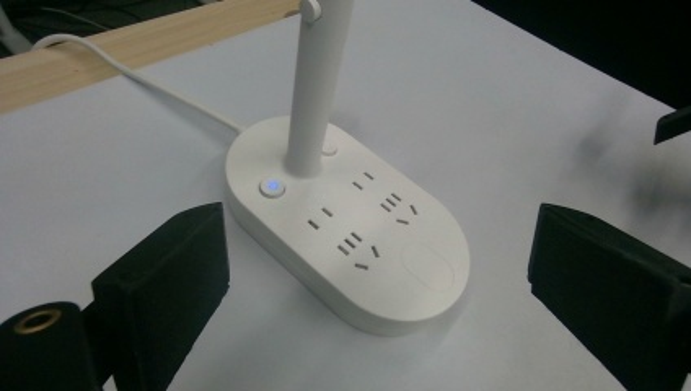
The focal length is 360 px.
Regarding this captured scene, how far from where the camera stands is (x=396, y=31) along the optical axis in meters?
0.434

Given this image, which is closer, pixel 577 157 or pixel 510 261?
pixel 510 261

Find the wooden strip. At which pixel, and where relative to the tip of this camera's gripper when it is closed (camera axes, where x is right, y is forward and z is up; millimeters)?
(123, 39), offset (-238, 246, 167)

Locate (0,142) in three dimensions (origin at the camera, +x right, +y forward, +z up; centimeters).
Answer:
(-23.4, 23.9, 3.6)

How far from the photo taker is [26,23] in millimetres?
1378

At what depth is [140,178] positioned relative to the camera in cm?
24.4

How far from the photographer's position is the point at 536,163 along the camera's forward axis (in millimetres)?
342

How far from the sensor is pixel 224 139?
0.916ft

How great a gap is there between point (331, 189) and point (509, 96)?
0.920 ft

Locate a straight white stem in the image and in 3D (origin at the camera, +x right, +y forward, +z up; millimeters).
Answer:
[315, 90], at (-15, 179, 53)

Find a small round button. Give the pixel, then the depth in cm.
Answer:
(271, 186), 22.2 cm

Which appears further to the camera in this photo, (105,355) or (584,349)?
(584,349)

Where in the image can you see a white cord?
(139, 77)

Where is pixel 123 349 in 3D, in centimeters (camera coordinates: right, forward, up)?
(-3.8, 6.1, -2.7)

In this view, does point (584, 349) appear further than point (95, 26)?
No

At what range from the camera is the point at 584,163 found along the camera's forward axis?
0.358 m

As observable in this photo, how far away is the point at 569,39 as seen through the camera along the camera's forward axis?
0.652 metres

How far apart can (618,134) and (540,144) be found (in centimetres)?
12.3

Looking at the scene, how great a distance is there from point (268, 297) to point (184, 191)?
0.316 ft

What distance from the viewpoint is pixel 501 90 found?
15.94 inches

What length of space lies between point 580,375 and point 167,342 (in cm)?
25.9
